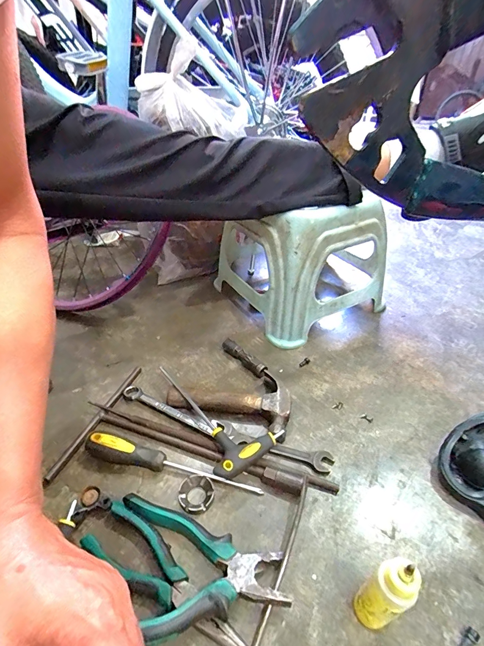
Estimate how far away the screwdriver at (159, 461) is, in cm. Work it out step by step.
Edges: (89, 435), (262, 495)
Physical span across the line of sight ~ 22.0 cm
Apparent span = sqrt((262 - 89)**2 + (495 - 435)**2) = 183 px
Focal length ~ 340 px
Distance = focal length * physical span / apparent span = 340 * 22.0 / 183 = 40.9 cm
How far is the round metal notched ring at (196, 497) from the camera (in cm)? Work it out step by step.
Edges: (196, 475), (196, 515)
Physical span across the line of sight ~ 4.6 cm
Apparent span = 515 - 475 = 40 px
Distance = focal length * physical span / apparent span = 340 * 4.6 / 40 = 39.1 cm
